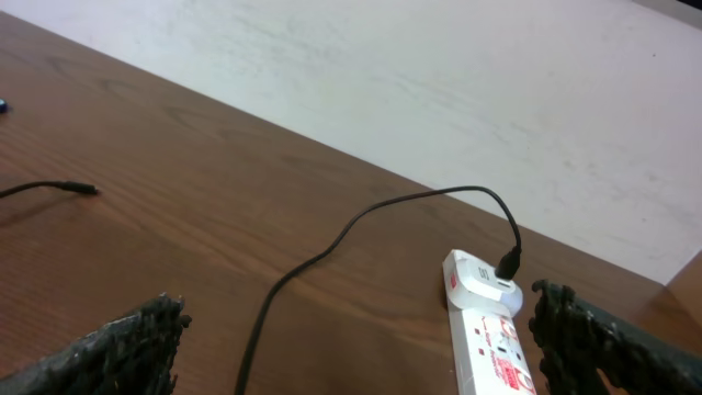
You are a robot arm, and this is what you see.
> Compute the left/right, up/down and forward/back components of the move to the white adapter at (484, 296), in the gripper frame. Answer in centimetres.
Right: 12.8 centimetres, down: 15.5 centimetres and forward: 19.5 centimetres.
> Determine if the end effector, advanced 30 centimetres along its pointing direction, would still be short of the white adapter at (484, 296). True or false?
False.
